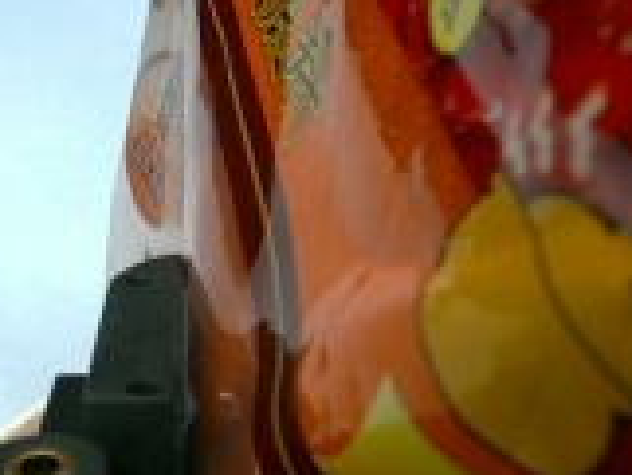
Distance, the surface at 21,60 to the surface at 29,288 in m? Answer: 0.166
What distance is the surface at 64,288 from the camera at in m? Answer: 0.331
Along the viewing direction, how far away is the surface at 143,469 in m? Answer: 0.082
